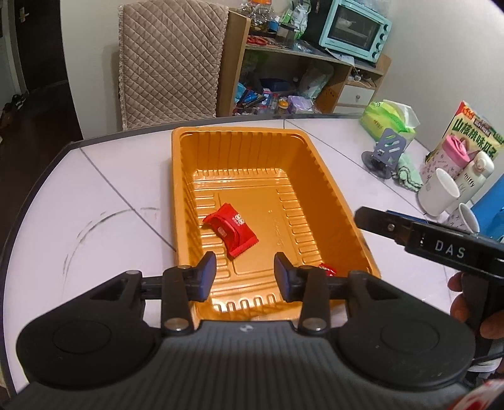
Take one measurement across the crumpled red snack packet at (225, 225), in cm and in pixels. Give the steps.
Real size ≈ 6.1 cm
Edge pixels: (214, 212), (246, 250)
Size in pixels = √((246 − 214)² + (250 − 212)²) = 50 px
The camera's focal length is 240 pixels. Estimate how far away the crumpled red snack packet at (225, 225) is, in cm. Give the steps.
Depth = focal length × real size ÷ size in pixels = 240 × 6.1 ÷ 50 = 29.3 cm
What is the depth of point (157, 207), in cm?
31.0
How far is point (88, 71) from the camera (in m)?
0.83
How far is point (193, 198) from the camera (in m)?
0.32
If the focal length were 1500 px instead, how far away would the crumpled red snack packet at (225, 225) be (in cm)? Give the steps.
Depth = focal length × real size ÷ size in pixels = 1500 × 6.1 ÷ 50 = 183.0 cm
